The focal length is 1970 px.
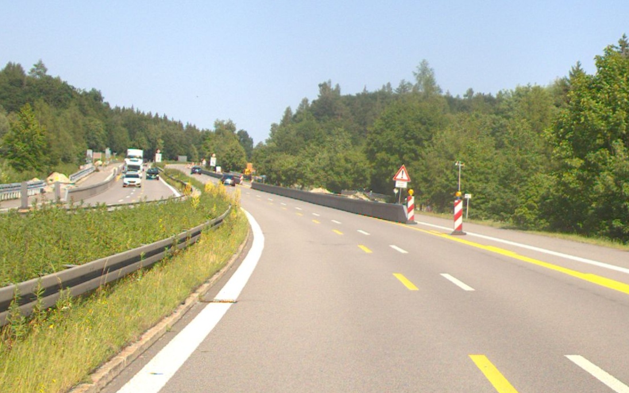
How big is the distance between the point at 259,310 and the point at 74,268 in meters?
6.38

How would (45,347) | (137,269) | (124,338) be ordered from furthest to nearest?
(137,269) → (124,338) → (45,347)

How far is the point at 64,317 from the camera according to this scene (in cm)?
1614

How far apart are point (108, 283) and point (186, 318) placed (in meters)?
1.09

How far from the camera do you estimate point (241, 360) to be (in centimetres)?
1716

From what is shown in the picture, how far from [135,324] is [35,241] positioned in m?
1.40

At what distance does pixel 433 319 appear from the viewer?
22183 mm

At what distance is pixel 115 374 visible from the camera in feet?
49.7

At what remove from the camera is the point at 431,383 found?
1528 cm

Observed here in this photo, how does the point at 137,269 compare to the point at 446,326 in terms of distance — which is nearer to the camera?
the point at 446,326

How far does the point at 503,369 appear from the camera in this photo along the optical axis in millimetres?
16389

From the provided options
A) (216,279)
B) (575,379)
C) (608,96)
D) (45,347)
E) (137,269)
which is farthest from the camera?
(608,96)

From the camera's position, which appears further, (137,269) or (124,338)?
(137,269)

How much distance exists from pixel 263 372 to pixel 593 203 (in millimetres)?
63613

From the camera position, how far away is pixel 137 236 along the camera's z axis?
24.4 metres

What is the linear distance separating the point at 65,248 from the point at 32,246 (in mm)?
1406

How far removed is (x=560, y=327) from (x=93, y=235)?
5032 millimetres

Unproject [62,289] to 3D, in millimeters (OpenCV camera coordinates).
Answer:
(-2187, 802, 17179)

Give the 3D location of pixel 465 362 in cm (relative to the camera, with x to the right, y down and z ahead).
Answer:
(131, 143, 1702)

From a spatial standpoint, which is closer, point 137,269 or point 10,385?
point 10,385

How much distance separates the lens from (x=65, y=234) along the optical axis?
20263mm

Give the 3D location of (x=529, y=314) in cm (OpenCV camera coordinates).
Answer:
(256, 140, 2339)

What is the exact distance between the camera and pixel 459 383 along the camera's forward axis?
49.7ft
